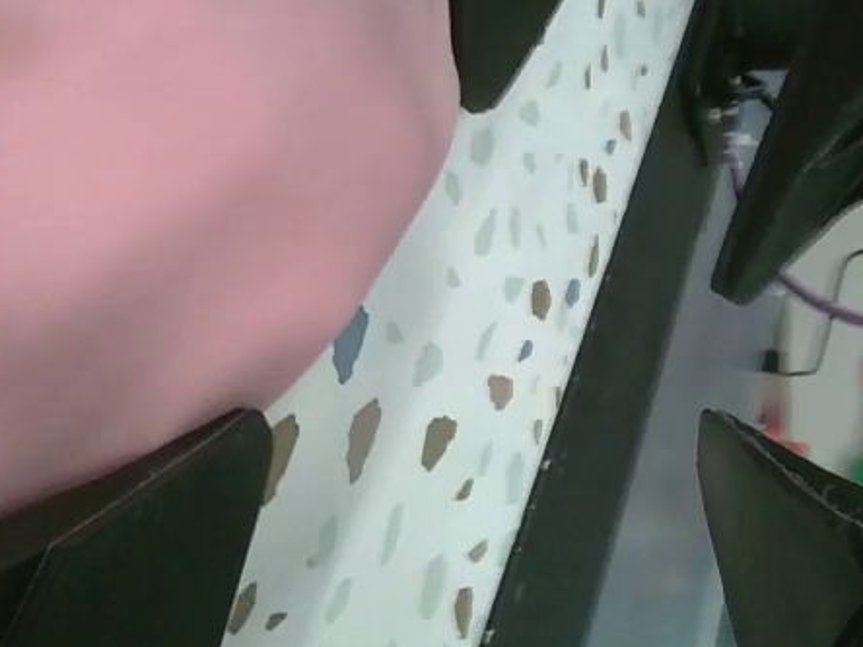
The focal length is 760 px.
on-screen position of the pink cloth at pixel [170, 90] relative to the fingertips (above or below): Above.
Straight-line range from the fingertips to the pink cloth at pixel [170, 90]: 8 cm.
